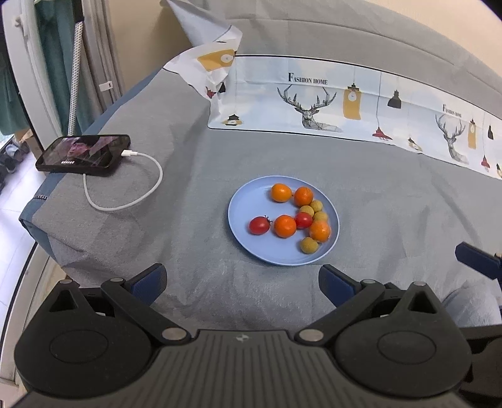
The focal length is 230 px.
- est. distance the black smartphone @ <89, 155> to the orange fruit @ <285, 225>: 314 mm
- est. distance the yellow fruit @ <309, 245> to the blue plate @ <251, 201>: 134 mm
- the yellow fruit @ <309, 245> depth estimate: 361 mm
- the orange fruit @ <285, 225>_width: 37 mm
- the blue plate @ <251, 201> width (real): 195 mm
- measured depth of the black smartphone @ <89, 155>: 259 mm
